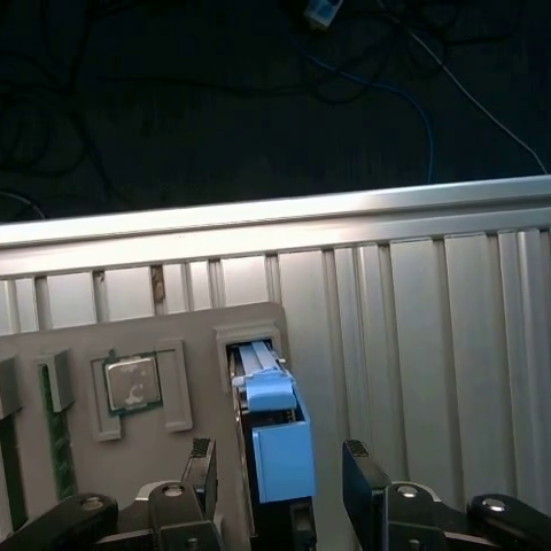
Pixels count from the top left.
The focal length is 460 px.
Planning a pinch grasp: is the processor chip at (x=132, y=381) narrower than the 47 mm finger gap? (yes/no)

Yes

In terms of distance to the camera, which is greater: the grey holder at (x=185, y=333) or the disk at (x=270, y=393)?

grey holder

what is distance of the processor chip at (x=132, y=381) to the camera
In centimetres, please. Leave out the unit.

29.8

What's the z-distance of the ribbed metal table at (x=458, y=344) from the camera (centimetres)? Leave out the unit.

32.5

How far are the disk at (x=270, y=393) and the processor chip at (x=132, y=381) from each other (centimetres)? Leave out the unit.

17.0

